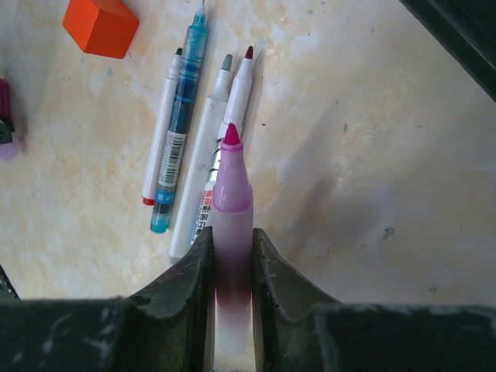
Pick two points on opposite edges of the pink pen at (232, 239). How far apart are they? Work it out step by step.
Actual size ≈ 1.3 cm
Opposite edges: (213, 239), (252, 239)
Size in the image = 252 - 213 = 39 px
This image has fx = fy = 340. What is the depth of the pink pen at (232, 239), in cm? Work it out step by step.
Depth = focal length × actual size / size in the image = 340 × 1.3 / 39 = 11.3 cm
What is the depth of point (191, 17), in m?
0.17
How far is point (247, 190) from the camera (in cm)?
10.9
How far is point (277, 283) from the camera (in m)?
0.09
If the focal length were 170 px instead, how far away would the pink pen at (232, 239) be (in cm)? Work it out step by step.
Depth = focal length × actual size / size in the image = 170 × 1.3 / 39 = 5.7 cm
